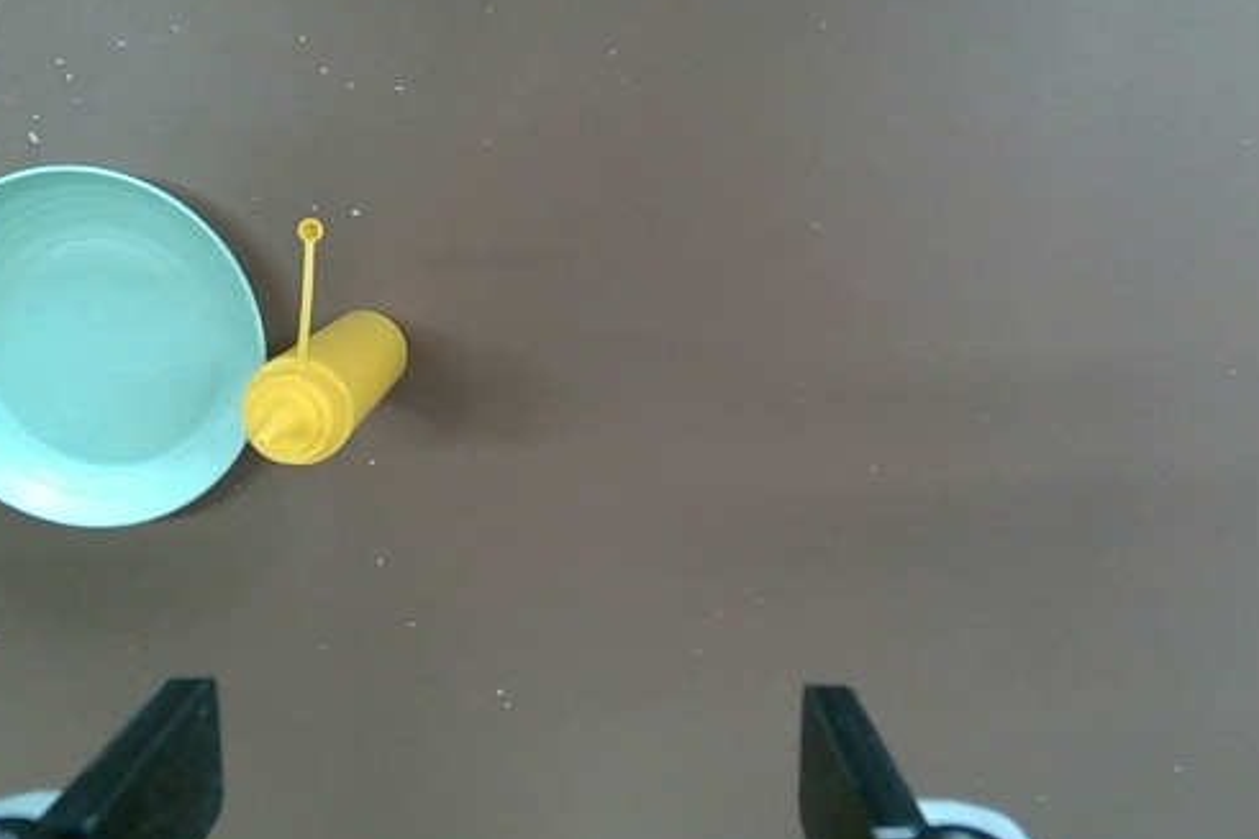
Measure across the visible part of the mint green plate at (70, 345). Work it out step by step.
Actual size ~ 19.7 cm
Edges: (38, 516), (119, 174)
Size in pixels = sqrt((119 - 38)**2 + (516 - 174)**2) = 351 px
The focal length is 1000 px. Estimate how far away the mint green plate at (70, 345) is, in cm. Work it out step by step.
Distance from the camera = focal length * actual size / size in pixels = 1000 * 19.7 / 351 = 56.1 cm
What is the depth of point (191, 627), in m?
0.588
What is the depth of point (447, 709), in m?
0.598
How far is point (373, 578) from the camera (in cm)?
58.3
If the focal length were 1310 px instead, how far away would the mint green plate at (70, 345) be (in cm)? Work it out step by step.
Distance from the camera = focal length * actual size / size in pixels = 1310 * 19.7 / 351 = 73.5 cm
